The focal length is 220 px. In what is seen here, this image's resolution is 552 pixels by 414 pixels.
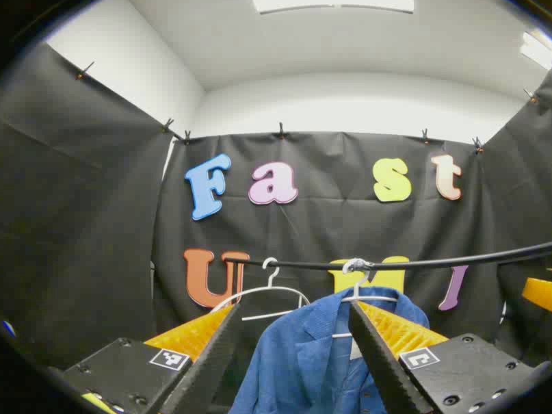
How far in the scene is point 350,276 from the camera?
28.67 inches

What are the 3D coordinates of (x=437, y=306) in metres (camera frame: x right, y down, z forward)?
(0.659, 0.478, 0.632)

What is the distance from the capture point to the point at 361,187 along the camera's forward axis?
835mm

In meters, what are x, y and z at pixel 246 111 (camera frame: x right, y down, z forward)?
(-0.278, -0.952, 1.758)

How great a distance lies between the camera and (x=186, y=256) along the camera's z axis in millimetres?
873

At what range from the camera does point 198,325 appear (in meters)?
0.106

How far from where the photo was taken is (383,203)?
2.615ft

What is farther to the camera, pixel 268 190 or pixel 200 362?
pixel 268 190

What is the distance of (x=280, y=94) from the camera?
1.748 meters

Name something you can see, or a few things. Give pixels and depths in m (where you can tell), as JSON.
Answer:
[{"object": "blue jacket", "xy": [301, 369], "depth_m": 0.294}, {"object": "black rail", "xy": [446, 263], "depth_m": 0.267}, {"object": "empty white hanger", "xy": [265, 295]}]

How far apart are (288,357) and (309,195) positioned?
674 millimetres

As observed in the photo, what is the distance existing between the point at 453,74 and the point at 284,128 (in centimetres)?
194.2

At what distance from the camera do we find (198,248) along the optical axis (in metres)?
0.886

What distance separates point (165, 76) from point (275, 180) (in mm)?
1639

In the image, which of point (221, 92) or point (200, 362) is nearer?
point (200, 362)

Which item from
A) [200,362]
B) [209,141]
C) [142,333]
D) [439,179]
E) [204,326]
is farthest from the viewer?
[209,141]

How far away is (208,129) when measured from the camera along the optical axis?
70.80 inches

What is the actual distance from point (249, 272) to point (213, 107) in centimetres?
183.6
